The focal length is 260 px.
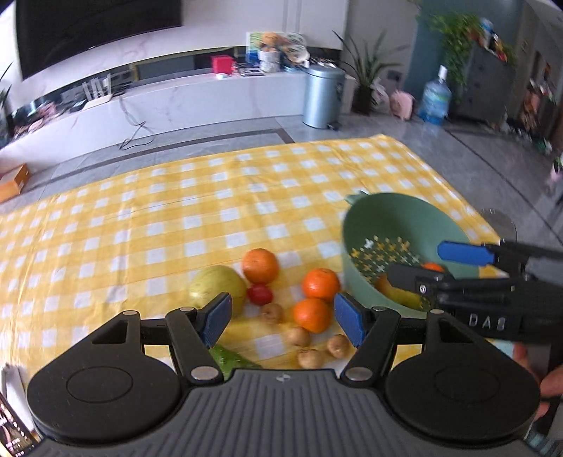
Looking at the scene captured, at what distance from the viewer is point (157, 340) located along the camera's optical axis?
0.09 metres

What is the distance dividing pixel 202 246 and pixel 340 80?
1.49 meters

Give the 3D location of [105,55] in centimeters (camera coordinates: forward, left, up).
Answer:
(112.8, 117.9, 120.1)

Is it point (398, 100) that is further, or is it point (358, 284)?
point (398, 100)

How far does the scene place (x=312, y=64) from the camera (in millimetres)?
1635

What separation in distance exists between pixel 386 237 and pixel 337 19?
199.2 centimetres

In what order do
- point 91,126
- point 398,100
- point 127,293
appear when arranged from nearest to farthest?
point 127,293 < point 91,126 < point 398,100

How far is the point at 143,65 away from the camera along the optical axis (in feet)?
4.38

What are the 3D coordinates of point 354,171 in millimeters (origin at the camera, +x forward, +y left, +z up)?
(538, -155, 137)

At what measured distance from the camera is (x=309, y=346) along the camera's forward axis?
28.3cm

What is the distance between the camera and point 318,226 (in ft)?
1.37

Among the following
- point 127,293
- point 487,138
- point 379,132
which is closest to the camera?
point 127,293

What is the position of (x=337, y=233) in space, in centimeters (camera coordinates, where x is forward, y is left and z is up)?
(41.0, -8.7, 0.2)

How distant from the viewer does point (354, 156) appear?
0.58 meters

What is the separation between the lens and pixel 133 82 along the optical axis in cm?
136.4

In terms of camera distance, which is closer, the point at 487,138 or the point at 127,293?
the point at 127,293

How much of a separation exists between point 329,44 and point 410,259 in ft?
6.47

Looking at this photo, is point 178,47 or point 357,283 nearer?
point 357,283

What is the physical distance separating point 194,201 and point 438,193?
512mm

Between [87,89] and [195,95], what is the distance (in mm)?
824

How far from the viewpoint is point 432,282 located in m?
0.15

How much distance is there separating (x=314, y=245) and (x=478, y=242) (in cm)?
34.4

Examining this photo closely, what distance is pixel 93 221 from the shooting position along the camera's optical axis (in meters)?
0.40
